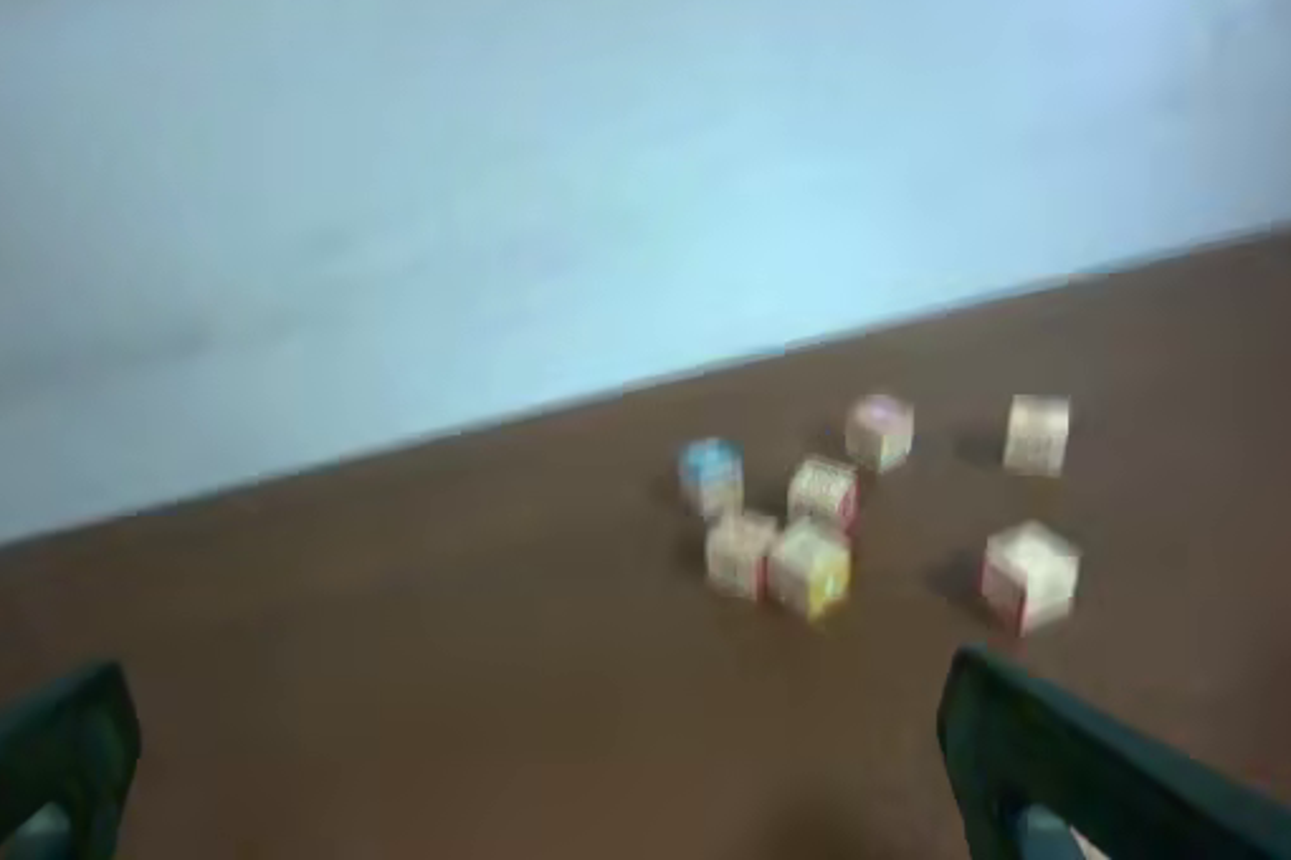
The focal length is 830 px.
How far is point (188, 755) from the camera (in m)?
0.425
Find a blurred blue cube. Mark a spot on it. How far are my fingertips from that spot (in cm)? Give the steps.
Where the fingertips would meet: at (536, 697), depth ≈ 9.5 cm
Blurred blue cube: at (710, 474), depth ≈ 50.7 cm
Ahead = object depth - fingertip depth = 50.7 - 9.5 = 41.2 cm
Right of the fingertips ≈ 10.3 cm
Down from the fingertips ≈ 0.8 cm
Total distance = √(ahead² + right² + down²) = √(41.2² + 10.3² + 0.8²) = 42.5 cm
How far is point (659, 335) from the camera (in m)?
0.649
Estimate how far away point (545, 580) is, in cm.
49.1
